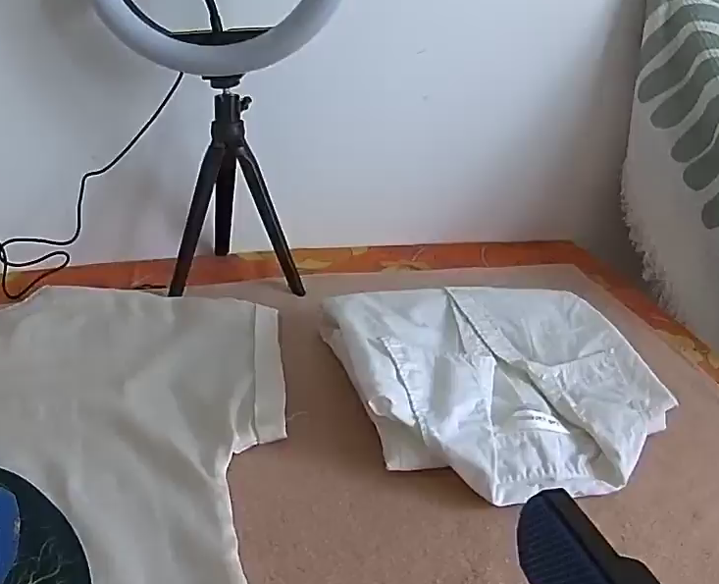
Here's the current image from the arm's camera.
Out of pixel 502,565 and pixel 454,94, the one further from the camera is pixel 454,94.
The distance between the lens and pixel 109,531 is 31 cm.
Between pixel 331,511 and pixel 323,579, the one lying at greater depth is pixel 331,511.
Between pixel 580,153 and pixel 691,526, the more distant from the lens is pixel 580,153.
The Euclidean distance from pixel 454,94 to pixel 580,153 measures 21 cm.
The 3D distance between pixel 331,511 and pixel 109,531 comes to 13 cm.
